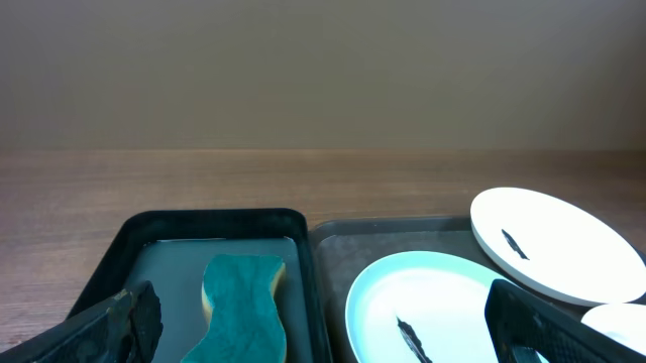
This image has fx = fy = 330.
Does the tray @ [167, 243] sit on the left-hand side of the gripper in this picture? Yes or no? Yes.
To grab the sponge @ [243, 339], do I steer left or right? Left.
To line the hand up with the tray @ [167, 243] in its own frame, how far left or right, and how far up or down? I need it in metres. Left: 0.171 m, then down: 0.145 m.
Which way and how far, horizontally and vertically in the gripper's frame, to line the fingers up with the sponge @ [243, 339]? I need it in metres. Left: 0.057 m, then down: 0.134 m.
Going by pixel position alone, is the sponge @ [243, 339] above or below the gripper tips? Below.
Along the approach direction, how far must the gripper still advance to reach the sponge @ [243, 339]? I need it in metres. 0.092 m.
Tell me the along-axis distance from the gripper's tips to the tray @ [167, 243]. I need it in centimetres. 22.0 cm.
